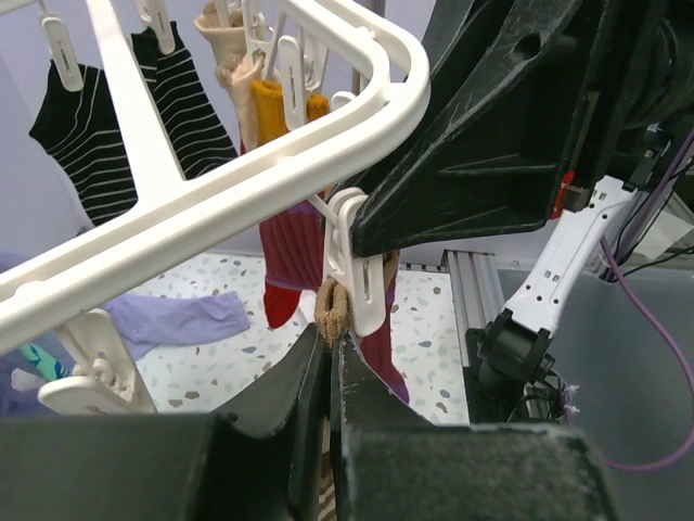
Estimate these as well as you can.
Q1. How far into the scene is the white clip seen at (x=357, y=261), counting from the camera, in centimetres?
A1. about 13.9 cm

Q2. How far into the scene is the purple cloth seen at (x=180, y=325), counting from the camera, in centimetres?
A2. about 64.2 cm

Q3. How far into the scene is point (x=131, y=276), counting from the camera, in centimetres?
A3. about 10.1 cm

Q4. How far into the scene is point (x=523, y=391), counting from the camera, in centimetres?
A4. about 57.5 cm

